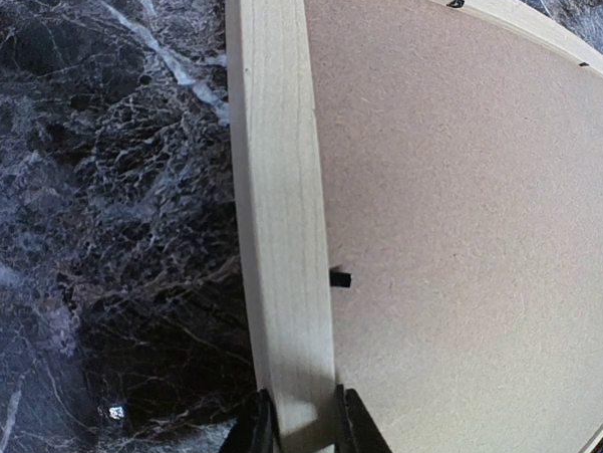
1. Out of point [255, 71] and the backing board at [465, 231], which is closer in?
point [255, 71]
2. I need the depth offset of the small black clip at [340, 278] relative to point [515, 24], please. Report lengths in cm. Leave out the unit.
-3.2
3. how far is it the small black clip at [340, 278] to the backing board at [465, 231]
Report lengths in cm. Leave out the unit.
5.6
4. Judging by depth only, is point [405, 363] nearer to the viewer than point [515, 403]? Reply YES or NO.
YES
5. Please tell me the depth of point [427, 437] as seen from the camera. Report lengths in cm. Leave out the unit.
12.0
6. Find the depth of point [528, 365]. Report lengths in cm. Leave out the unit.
14.1
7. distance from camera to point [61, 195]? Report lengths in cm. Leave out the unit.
8.4
